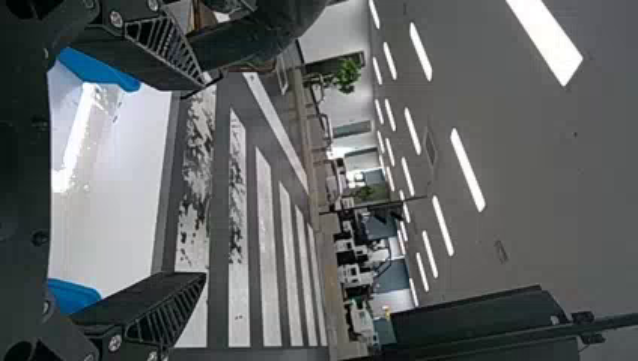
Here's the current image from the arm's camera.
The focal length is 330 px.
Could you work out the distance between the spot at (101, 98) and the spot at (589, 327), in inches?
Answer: 68.6in
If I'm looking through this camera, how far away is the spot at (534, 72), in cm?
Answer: 267.1cm
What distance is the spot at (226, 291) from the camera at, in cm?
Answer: 250.7cm
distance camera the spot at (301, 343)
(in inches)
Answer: 169.7in
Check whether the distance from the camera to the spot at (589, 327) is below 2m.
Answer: Yes
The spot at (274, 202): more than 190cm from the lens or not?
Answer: Yes
